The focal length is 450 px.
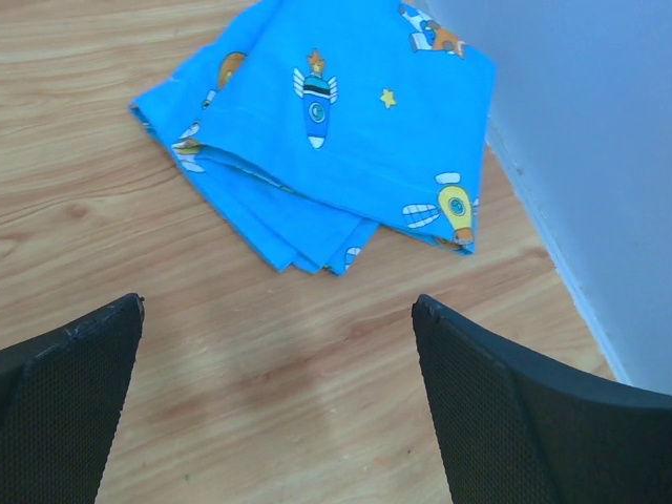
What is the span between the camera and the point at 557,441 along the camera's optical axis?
72 millimetres

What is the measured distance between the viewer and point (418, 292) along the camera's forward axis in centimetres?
26.7

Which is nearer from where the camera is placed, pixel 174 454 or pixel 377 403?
pixel 174 454

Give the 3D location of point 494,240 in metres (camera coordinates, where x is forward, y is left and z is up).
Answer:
(0.296, -0.099, 0.007)

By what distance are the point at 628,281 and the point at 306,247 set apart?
0.740 feet

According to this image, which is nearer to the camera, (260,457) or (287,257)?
(260,457)

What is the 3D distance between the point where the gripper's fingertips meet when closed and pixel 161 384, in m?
0.10

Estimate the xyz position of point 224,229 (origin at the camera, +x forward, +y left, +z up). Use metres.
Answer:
(0.241, 0.061, 0.012)

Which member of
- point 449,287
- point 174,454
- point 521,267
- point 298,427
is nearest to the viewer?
point 174,454

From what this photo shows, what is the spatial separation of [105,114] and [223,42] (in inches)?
3.11

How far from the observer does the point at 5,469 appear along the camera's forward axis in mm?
75

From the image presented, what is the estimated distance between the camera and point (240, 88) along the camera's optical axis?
0.24 meters

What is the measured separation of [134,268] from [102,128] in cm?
8.1

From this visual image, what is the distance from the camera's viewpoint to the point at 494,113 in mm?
363

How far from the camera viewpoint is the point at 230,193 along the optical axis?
238mm

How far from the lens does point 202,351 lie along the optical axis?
0.22 metres

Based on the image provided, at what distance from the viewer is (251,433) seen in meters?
0.21

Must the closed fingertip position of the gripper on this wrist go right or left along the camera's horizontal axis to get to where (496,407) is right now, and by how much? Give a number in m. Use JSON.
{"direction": "right", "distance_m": 0.051}

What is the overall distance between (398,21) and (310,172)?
0.411ft

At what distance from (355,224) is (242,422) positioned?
4.76 inches

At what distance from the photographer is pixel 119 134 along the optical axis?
0.24 metres

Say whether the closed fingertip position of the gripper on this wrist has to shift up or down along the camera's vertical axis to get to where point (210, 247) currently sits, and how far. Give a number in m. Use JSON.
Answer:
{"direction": "up", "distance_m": 0.021}

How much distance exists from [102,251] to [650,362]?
0.35 m

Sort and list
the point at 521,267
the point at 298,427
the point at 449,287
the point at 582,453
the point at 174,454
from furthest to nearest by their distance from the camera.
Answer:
1. the point at 521,267
2. the point at 449,287
3. the point at 298,427
4. the point at 174,454
5. the point at 582,453

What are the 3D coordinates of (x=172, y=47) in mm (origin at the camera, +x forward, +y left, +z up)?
(262, 98, 123)

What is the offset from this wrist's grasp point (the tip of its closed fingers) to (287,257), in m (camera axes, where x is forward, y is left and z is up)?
(0.091, 0.006, 0.016)
